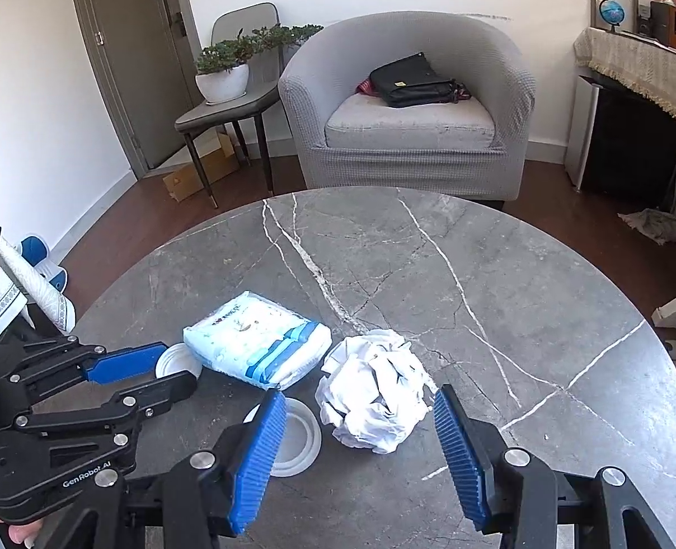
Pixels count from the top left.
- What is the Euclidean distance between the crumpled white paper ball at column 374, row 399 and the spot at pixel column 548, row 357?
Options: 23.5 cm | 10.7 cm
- 10.7 cm
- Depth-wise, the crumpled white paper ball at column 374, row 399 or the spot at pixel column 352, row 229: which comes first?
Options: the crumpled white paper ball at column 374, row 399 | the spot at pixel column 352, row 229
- the crumpled white paper ball at column 374, row 399
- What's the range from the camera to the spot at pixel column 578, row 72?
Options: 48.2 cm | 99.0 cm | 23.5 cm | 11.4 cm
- 99.0 cm
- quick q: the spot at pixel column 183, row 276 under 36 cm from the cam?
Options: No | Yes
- Yes
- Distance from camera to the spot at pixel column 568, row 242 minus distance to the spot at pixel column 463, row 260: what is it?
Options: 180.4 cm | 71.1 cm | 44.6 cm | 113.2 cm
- 71.1 cm
